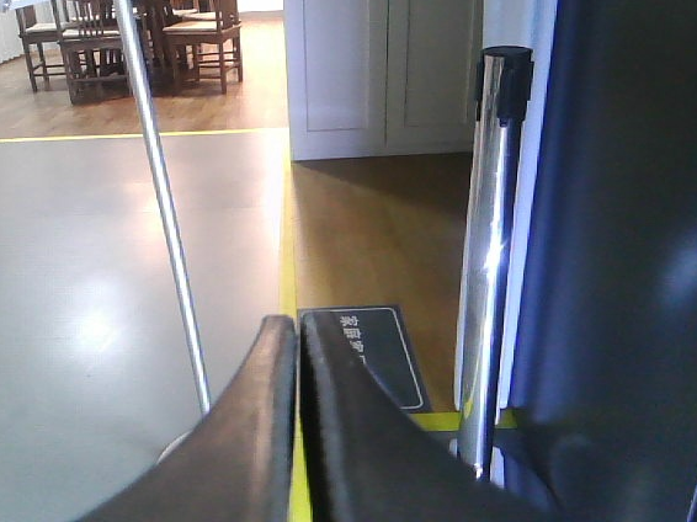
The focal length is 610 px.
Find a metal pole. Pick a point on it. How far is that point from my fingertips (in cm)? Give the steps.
Where the fingertips would meet: at (296, 350), depth ≈ 12.0 cm
Metal pole: at (505, 65), depth ≈ 81.1 cm
Ahead = object depth − fingertip depth = 81.1 − 12.0 = 69.1 cm
Right of the fingertips ≈ 27.9 cm
Down from the fingertips ≈ -20.7 cm
Distance = √(ahead² + right² + down²) = √(69.1² + 27.9² + (-20.7)²) = 77.3 cm
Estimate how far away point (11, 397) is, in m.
1.53
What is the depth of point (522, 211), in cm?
114.2
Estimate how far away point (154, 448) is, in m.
1.35
